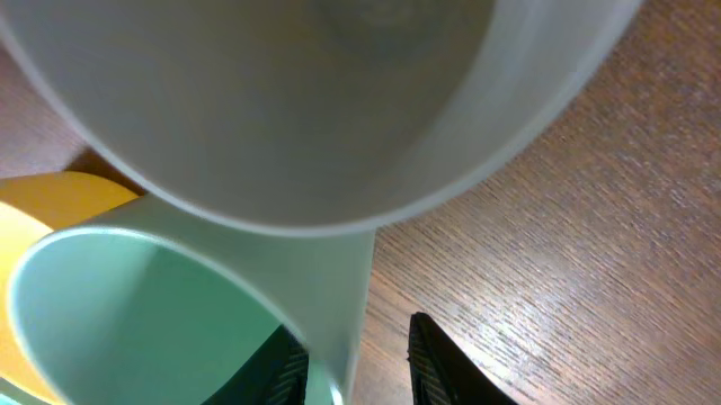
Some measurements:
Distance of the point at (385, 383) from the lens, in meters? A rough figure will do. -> 0.18
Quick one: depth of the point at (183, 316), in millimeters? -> 117
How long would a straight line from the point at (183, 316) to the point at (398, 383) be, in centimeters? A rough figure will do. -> 11
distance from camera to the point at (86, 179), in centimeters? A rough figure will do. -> 15
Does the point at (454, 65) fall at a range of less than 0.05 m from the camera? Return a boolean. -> false
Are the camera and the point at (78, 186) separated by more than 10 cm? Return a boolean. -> true
